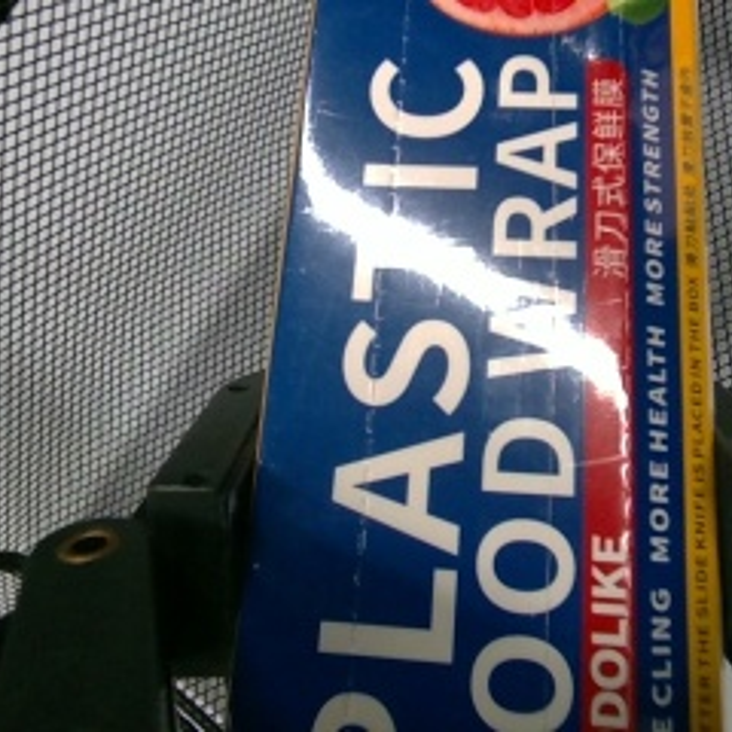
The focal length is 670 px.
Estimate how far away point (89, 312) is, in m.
0.26
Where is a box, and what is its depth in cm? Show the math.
Location: (483, 584)
Edges: (272, 366), (709, 366)
Apparent size = 709 - 272 = 437 px
Physical size: about 5.3 cm
Distance from the camera = focal length * physical size / apparent size = 670 * 5.3 / 437 = 8.1 cm
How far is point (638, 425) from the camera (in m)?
0.08
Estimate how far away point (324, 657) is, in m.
0.07
